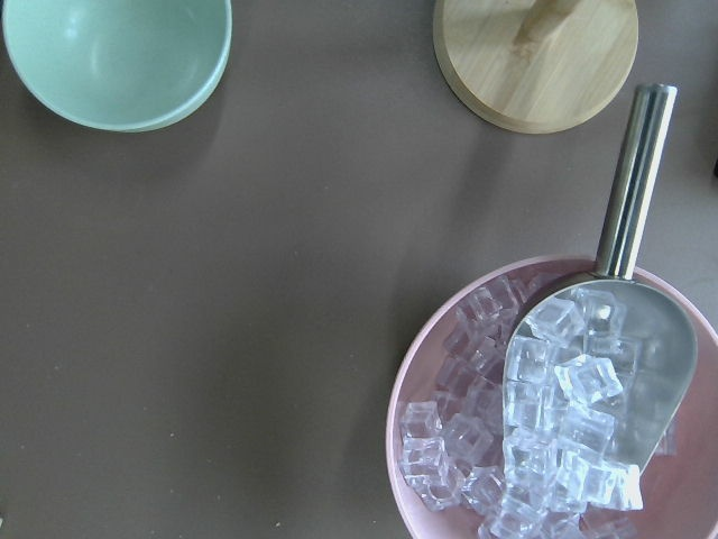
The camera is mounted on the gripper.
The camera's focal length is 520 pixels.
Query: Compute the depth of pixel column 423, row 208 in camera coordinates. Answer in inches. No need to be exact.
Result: 15 in
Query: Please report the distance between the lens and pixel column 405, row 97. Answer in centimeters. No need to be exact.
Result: 38 cm
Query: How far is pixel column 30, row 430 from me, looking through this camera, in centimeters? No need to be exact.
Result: 36 cm
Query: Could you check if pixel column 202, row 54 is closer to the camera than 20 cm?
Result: no
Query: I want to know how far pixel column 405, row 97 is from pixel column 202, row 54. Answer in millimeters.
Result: 144 mm
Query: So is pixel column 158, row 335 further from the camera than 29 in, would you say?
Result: no
